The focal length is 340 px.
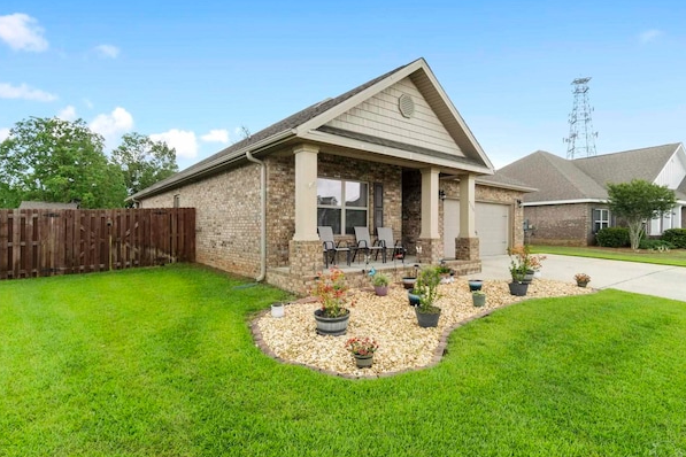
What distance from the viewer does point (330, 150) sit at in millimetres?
7674

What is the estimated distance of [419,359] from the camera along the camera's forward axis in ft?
12.7

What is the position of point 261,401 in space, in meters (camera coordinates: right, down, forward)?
(-0.69, 1.48, 2.88)

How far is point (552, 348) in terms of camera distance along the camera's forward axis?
4.15 m

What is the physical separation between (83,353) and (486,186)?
44.9 ft

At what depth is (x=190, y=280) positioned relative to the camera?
27.6 feet

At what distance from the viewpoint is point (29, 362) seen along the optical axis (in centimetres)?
360

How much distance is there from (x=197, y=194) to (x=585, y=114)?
128 feet

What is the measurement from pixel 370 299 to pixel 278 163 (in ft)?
12.6

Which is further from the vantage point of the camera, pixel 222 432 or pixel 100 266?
pixel 100 266

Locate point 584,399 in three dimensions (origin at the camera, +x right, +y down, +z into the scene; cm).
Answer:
(214, 151, 296)

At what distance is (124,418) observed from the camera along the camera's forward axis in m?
2.62

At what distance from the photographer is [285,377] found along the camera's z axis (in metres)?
3.32

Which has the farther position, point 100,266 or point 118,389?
point 100,266

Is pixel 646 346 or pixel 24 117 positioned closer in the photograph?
pixel 646 346

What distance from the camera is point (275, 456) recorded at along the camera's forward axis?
2.21m

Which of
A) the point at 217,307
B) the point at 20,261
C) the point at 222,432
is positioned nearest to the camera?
the point at 222,432

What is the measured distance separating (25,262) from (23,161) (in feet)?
78.9

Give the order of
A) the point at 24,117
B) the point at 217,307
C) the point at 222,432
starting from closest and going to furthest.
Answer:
the point at 222,432 → the point at 217,307 → the point at 24,117

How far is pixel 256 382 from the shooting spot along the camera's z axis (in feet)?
10.5

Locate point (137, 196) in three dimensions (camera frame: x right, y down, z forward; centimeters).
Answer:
(-1063, -162, 1769)

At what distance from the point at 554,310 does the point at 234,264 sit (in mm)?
7522

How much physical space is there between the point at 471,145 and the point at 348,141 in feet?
15.6
